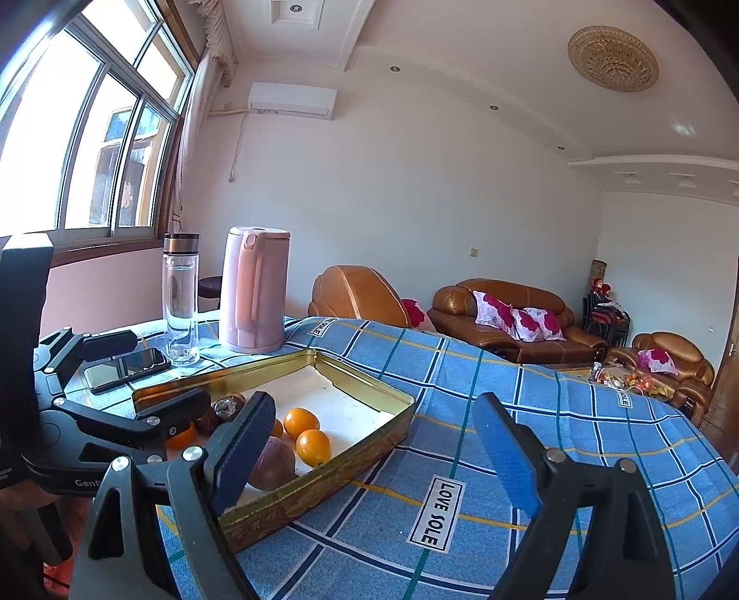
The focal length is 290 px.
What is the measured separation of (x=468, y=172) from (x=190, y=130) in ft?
8.813

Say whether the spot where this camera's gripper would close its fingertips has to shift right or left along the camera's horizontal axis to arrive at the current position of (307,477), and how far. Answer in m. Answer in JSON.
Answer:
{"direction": "left", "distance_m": 0.051}

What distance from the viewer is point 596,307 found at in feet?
9.759

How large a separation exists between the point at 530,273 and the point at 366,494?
359.3 centimetres

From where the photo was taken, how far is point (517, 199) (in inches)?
112.26

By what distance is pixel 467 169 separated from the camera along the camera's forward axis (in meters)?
2.616

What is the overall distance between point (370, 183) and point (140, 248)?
2.020 metres

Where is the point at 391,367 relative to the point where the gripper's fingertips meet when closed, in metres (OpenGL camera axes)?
(0.031, -0.050, -0.359)

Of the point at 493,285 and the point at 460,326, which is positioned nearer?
the point at 460,326

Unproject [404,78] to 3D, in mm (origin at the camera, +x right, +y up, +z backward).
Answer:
(326, 2443, -2116)

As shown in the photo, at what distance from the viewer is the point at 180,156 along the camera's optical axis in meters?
1.558

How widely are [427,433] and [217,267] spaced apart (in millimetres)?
2545

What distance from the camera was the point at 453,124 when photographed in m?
2.426

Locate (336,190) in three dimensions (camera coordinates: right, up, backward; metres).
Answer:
(-0.336, 1.159, -2.385)

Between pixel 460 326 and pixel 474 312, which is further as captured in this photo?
pixel 474 312

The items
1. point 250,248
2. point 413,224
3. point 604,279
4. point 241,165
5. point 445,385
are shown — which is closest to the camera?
point 250,248

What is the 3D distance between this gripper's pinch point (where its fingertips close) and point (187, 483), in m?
0.090

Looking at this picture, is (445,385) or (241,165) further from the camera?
(241,165)

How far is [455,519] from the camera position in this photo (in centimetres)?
20.6

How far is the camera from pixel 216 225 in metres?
2.191

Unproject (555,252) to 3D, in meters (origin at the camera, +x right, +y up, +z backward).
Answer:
(2.452, 0.875, -3.172)

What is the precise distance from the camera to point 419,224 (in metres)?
2.673

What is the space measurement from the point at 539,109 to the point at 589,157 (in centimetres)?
120.9

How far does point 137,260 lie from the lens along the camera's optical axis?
1.332 meters

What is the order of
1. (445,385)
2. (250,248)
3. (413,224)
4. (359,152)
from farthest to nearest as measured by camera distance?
(413,224)
(359,152)
(445,385)
(250,248)

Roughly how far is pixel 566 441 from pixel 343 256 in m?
2.453

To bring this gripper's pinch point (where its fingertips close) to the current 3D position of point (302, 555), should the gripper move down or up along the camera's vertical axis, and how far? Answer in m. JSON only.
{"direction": "down", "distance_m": 0.145}
